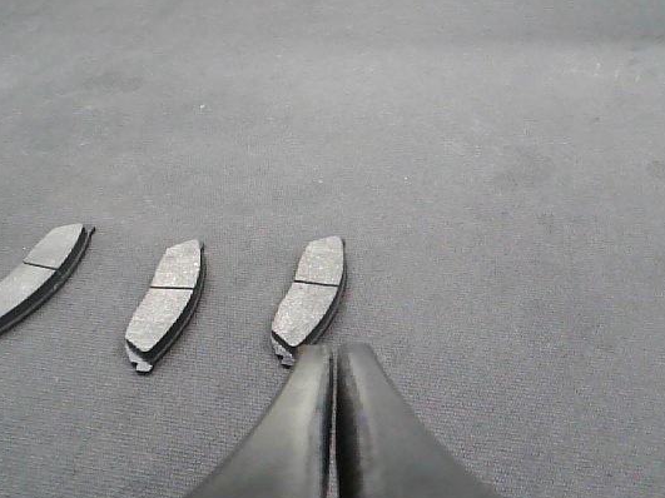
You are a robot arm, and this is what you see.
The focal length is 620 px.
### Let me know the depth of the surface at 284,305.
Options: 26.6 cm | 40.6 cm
40.6 cm

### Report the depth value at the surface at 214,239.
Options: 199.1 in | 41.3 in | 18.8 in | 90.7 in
18.8 in

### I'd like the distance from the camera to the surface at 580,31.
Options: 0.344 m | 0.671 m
0.671 m

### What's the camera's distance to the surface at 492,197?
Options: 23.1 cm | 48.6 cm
48.6 cm

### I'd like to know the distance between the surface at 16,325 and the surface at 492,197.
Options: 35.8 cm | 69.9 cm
35.8 cm

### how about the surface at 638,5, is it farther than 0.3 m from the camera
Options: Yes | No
Yes

